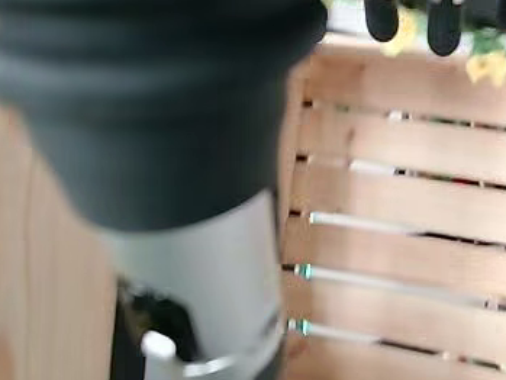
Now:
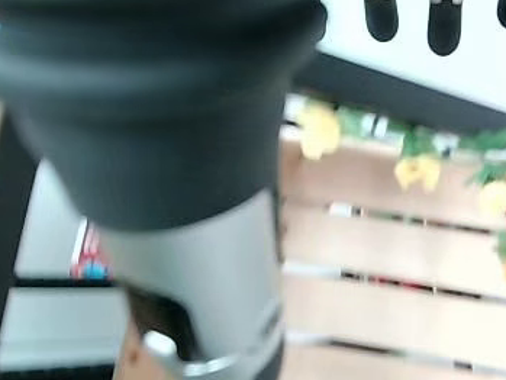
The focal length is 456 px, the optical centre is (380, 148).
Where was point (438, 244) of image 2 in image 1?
[497, 144]
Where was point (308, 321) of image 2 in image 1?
[376, 213]
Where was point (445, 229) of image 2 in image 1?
[503, 132]
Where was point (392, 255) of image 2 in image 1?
[452, 155]
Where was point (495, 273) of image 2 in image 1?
out of view
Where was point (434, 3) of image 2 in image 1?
on the gripper
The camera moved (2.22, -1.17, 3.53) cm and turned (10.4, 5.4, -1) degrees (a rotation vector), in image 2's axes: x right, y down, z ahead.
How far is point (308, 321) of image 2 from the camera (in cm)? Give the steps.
In image 1: (376, 213)
Lens distortion: small
With the camera's turn undone = (376, 213) rotated by (-10.4, -5.4, 1) degrees = (330, 301)
Parallax in x = 330 − 308 = 22 px
Pixels from centre = 330 − 380 = -50 px
Depth = (focal length × move right − pixels from centre × move ahead) / parallax = (456 × 2.22 − (-50) × 3.53) / 22 = (1012.32 − (-176.5)) / 22 = 1188.82 / 22 = 54.0 cm
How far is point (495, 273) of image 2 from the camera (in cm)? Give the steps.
In image 1: out of view, so can't triangulate
Estimated depth ≈ 53.5 cm
